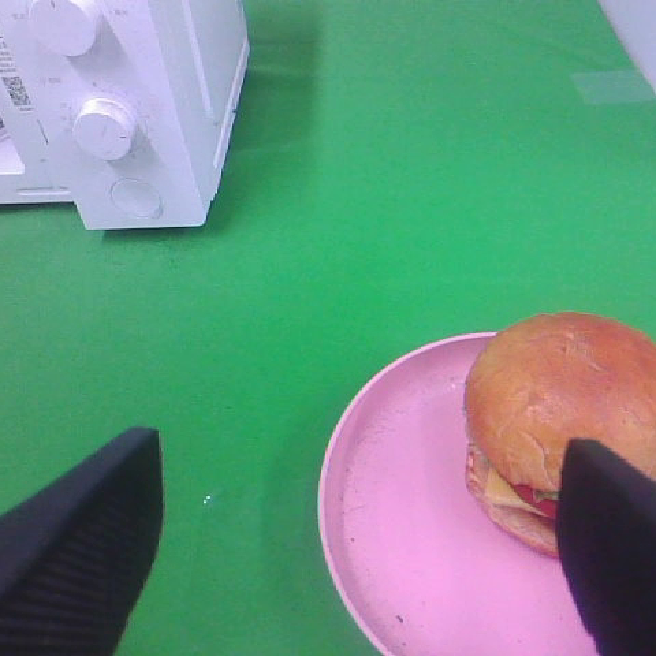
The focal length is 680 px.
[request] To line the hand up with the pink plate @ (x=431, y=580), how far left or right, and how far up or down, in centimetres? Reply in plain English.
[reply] For the TCP to aim directly at the pink plate, the required in-plane correction is 3.6 centimeters to the right and 18.1 centimeters down.
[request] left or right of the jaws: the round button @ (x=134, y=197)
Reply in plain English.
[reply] To bring the tool in line with the round button @ (x=134, y=197), nudge it left.
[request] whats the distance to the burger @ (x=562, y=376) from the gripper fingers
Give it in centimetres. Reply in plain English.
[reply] The gap between the jaw tips and the burger is about 20.9 centimeters.
